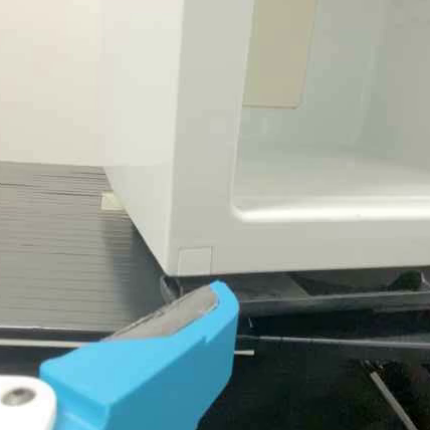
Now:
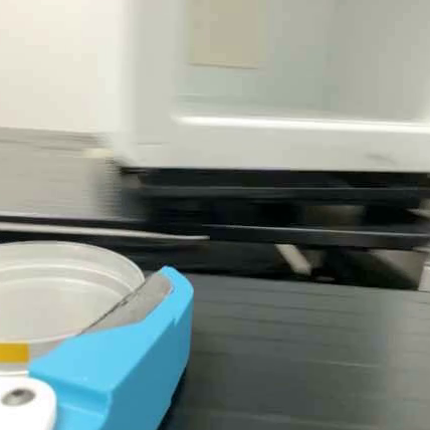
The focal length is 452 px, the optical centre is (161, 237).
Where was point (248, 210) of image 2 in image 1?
[315, 316]
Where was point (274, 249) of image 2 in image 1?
[351, 369]
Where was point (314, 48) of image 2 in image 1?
[362, 87]
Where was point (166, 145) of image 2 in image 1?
[219, 247]
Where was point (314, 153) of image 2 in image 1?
[402, 249]
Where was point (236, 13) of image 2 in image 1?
[274, 49]
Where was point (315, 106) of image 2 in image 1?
[363, 152]
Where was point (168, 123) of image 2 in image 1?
[222, 221]
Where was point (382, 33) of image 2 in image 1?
out of view
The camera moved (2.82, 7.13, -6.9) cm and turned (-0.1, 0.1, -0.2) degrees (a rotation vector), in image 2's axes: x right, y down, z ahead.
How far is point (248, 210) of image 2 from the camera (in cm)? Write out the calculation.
Same point in image 1: (315, 316)
Lens distortion: small
Without the rotation = (315, 316) rotated by (0.1, -0.1, 0.2) degrees = (314, 316)
Parallax in y = 316 - 210 = 106 px
Pixels from centre = 316 - 237 = 79 px
Depth = (focal length * move down - pixels from centre * move ahead) / parallax = (452 * 7.13 - 79 * (-6.9)) / 106 = (3222.76 - (-545.1)) / 106 = 3767.86 / 106 = 35.5 cm
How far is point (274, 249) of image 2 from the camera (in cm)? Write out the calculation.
Same point in image 1: (351, 369)
Lens distortion: small
Without the rotation = (351, 369) rotated by (0.1, -0.1, 0.2) degrees = (350, 369)
Parallax in y = 369 - 249 = 120 px
Pixels from centre = 369 - 237 = 132 px
Depth = (focal length * move down - pixels from centre * move ahead) / parallax = (452 * 7.13 - 132 * (-6.9)) / 120 = (3222.76 - (-910.8)) / 120 = 4133.56 / 120 = 34.4 cm
